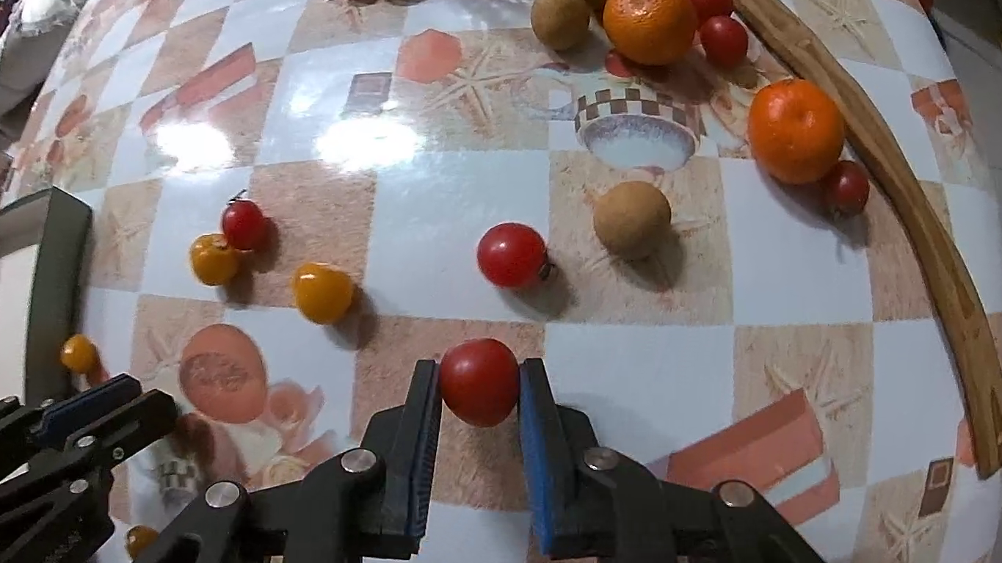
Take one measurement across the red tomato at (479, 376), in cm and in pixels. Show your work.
True size ≈ 2.4 cm
Endpoints: (479, 338), (479, 427)
Size in the image = 427 - 338 = 89 px
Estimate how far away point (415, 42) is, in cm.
18.8
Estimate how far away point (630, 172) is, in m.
0.155
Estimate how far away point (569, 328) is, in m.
0.145
